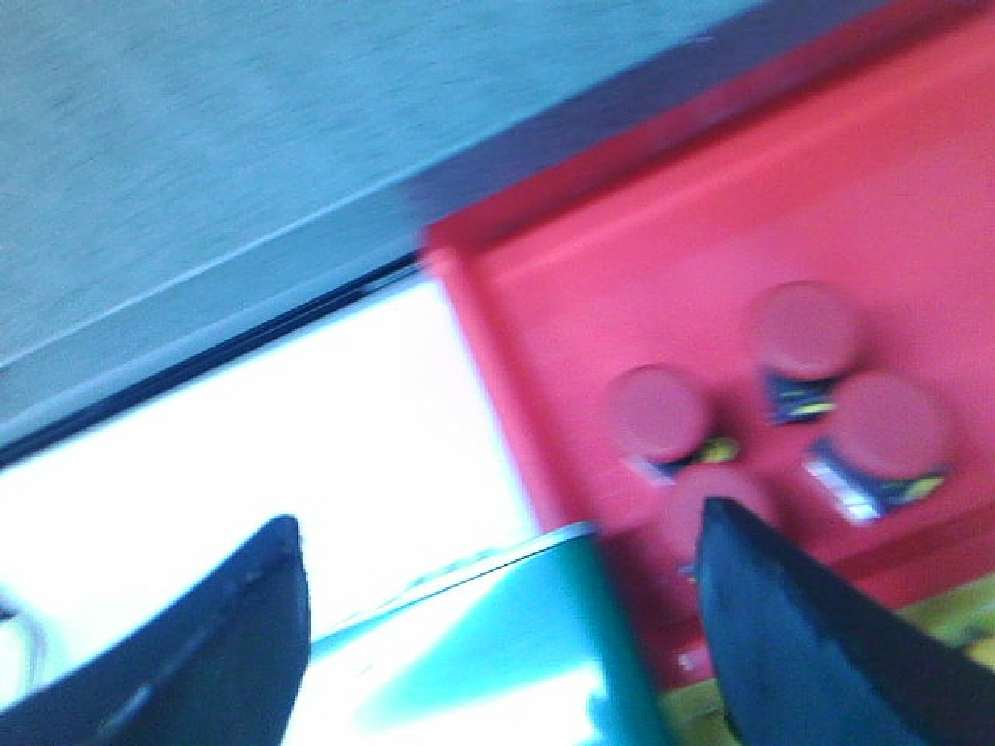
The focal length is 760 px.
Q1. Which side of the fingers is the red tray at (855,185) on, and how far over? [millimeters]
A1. right by 167

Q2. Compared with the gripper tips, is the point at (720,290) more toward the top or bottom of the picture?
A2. top

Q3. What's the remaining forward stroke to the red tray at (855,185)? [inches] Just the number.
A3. 10.8

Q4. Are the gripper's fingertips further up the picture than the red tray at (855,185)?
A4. no

